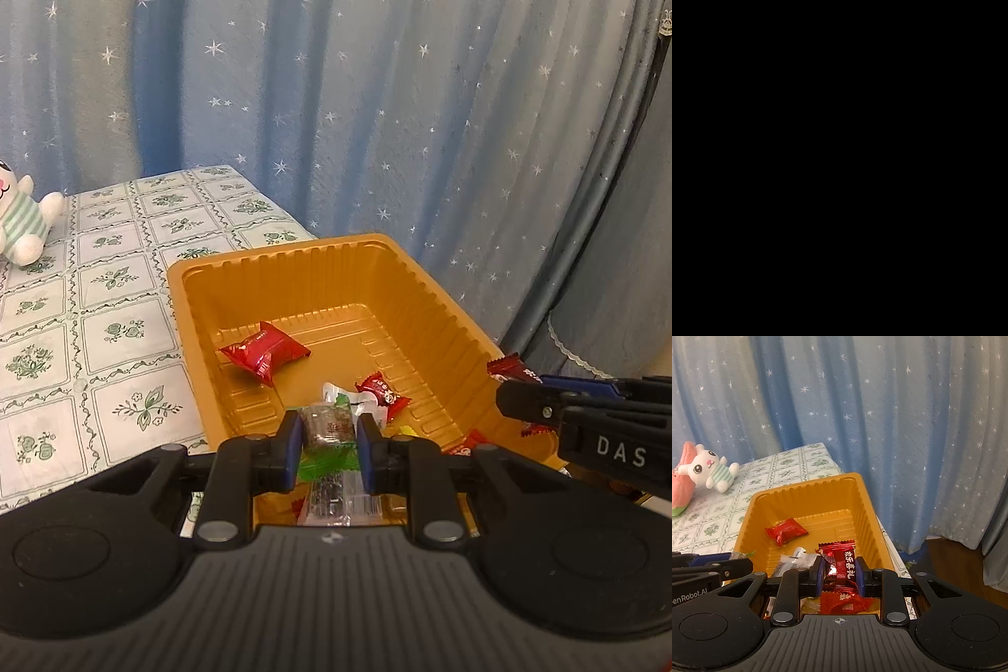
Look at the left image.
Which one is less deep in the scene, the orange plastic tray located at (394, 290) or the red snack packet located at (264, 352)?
red snack packet
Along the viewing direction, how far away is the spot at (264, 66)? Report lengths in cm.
54.1
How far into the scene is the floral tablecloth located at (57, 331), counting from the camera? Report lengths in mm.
294
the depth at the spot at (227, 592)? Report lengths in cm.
4.6
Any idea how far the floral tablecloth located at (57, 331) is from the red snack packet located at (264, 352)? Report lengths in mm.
208
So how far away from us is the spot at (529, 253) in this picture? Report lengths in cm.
102.0
